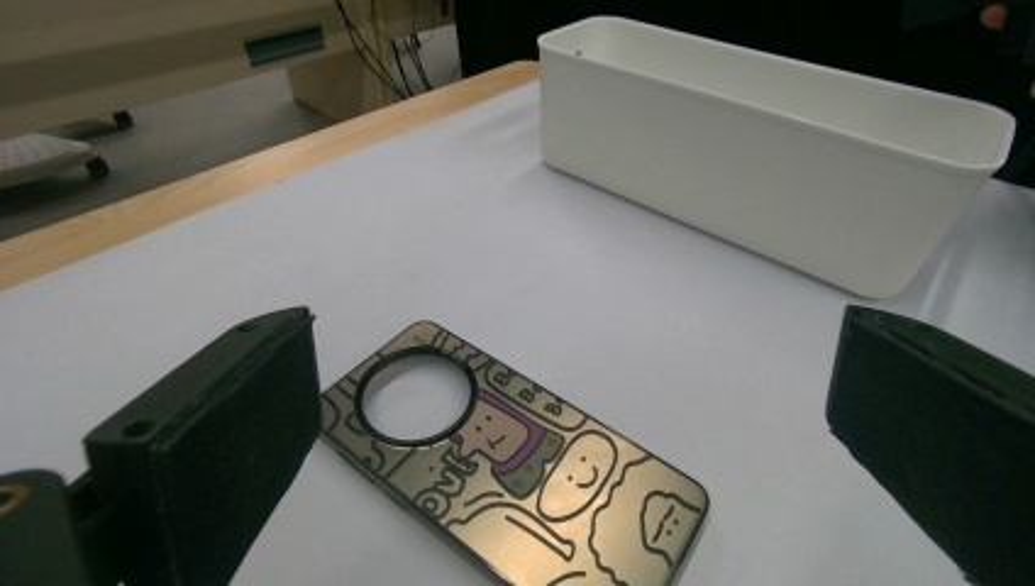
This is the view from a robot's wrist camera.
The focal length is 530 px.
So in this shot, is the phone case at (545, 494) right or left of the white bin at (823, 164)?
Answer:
left
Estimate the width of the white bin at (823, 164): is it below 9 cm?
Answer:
nope
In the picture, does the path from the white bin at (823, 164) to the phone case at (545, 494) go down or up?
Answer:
down
